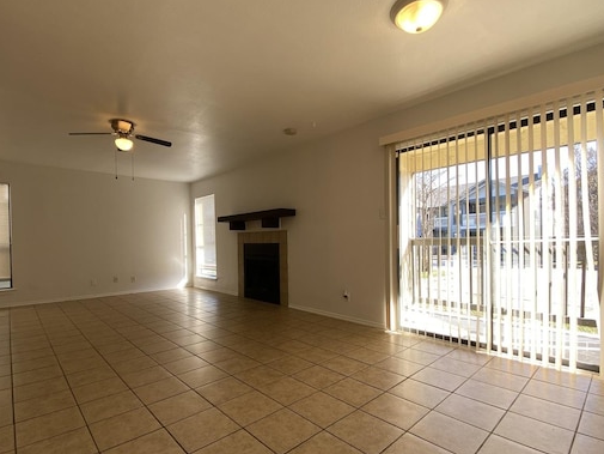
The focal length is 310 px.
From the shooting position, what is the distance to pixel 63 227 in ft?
19.8

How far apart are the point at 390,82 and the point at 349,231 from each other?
74.4 inches

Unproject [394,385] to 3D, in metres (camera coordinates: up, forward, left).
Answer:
(-1.25, 2.41, -0.72)

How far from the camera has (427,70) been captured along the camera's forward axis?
2977 mm

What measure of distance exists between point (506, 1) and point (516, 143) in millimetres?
1241

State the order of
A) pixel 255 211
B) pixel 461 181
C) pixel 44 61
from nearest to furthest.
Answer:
pixel 44 61 → pixel 461 181 → pixel 255 211

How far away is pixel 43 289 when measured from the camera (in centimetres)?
577

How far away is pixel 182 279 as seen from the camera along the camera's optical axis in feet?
25.5

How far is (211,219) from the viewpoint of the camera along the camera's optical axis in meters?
7.52

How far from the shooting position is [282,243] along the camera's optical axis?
5.41 metres

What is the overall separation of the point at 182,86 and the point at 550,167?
11.3 feet

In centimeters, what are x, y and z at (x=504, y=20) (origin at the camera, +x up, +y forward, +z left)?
(145, 235, -142)

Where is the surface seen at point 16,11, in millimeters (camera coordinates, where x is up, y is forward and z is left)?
(1388, 2035, 1861)

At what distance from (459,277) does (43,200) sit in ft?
23.5

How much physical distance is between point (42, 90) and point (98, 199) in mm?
3980

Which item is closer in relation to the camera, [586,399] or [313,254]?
[586,399]

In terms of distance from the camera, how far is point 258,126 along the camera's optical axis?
13.9 ft

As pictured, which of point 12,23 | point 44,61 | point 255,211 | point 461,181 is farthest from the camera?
point 255,211

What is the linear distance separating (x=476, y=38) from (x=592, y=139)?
124cm

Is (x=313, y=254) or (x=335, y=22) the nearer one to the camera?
(x=335, y=22)

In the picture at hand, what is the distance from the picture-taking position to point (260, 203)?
5901 millimetres

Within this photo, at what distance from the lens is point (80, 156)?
17.3 feet
